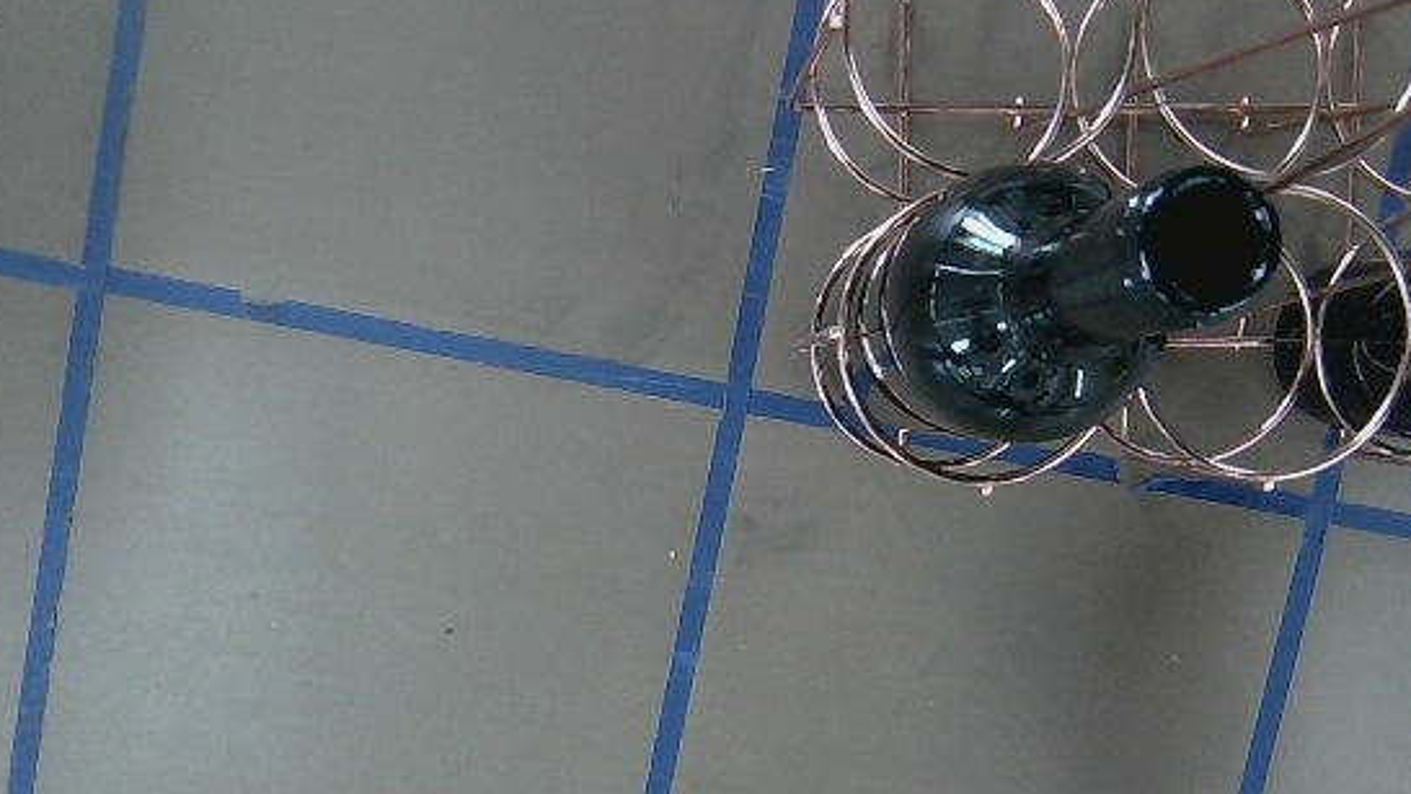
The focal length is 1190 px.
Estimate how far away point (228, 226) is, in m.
0.44
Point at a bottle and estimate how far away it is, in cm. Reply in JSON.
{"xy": [1034, 288], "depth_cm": 26.9}
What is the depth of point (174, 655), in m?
0.46
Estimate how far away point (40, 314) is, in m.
0.44
